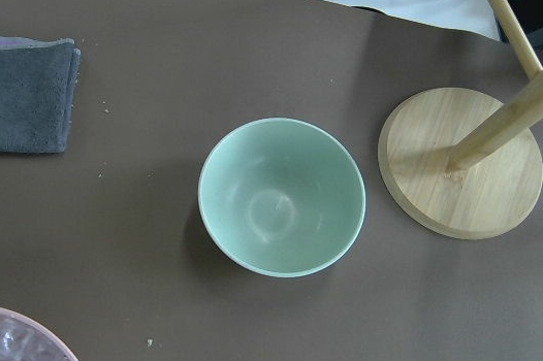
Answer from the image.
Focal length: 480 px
Teleop here, how wide is the green bowl so I can set the jaws?
0.133 m
From this vantage point, how far off is the green bowl?
0.432 m
